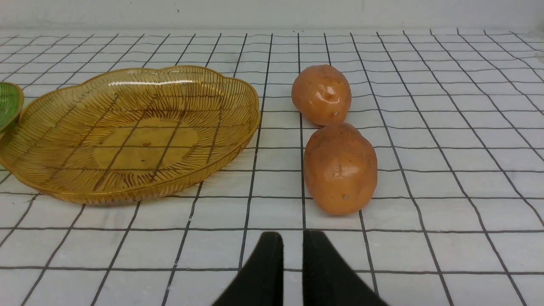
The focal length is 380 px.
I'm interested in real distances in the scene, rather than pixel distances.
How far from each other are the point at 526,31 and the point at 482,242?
581 mm

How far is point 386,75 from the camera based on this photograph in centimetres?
56.3

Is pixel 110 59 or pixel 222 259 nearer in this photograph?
pixel 222 259

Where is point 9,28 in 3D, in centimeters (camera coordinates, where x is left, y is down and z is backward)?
(53.8, -26.2, -76.3)

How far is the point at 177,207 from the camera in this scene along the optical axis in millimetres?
339

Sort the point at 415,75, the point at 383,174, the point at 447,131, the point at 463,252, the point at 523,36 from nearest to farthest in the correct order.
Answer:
1. the point at 463,252
2. the point at 383,174
3. the point at 447,131
4. the point at 415,75
5. the point at 523,36

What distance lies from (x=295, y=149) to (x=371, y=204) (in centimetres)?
10.8

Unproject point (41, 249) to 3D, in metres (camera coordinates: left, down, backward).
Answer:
(0.187, 0.070, -0.303)

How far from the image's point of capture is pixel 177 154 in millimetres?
404

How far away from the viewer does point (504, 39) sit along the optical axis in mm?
676

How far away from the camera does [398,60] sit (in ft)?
1.986

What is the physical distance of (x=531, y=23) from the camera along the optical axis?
71.3 cm

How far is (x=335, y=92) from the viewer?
0.409 metres

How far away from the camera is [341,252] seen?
11.64 inches

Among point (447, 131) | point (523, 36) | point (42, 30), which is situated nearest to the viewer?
point (447, 131)

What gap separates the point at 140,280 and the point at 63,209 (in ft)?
0.383

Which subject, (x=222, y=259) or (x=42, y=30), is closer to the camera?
(x=222, y=259)

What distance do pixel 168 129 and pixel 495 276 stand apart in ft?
1.147

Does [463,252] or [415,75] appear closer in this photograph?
[463,252]

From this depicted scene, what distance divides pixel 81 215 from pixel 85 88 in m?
0.191

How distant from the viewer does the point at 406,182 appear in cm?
36.4

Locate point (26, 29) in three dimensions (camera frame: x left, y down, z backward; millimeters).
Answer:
(500, -257, -759)

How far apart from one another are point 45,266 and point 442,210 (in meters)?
0.320
